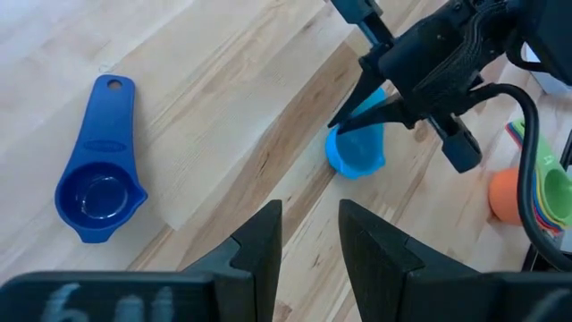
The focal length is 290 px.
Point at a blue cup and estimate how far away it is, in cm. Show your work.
Location: (96, 174)
Edge pixels: (83, 242), (134, 101)
Apparent size = √((134 − 83)² + (242 − 101)²) = 150 px
Physical size ≈ 11.5 cm
Depth = focal length × physical size / apparent size = 290 × 11.5 / 150 = 22.2 cm
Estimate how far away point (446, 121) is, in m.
0.233
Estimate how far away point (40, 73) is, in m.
0.227
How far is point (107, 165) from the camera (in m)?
0.219
